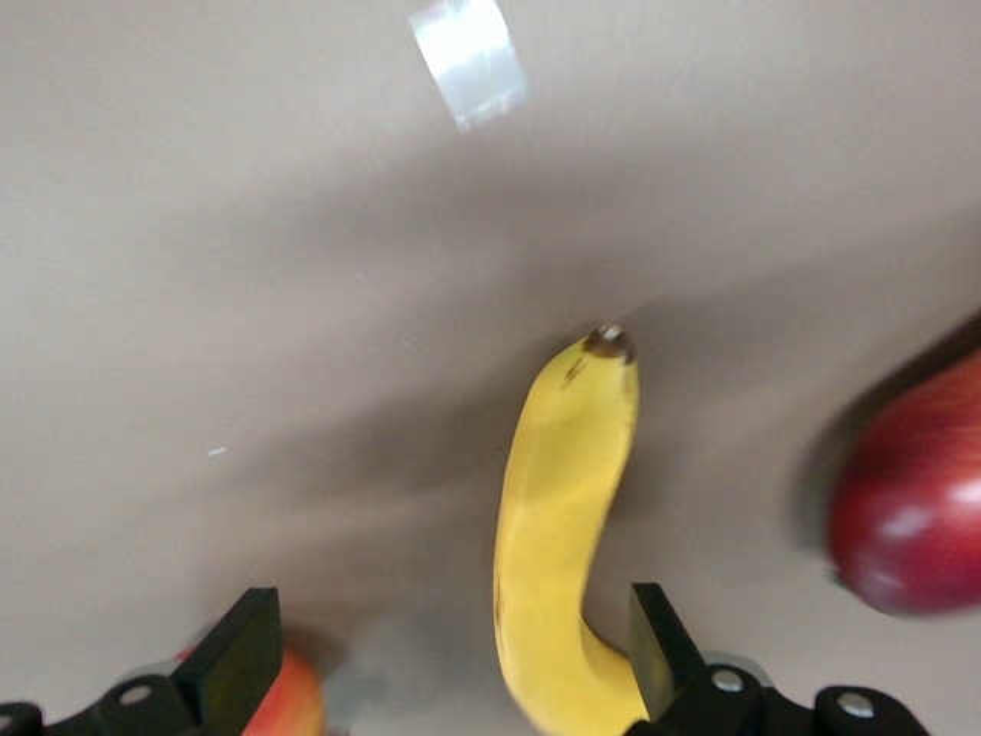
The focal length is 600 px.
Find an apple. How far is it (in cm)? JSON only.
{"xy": [905, 514], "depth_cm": 17.5}
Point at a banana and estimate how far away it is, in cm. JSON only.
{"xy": [574, 686], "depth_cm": 22.4}
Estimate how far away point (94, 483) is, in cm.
23.2
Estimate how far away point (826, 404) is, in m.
0.212
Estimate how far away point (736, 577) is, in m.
0.245
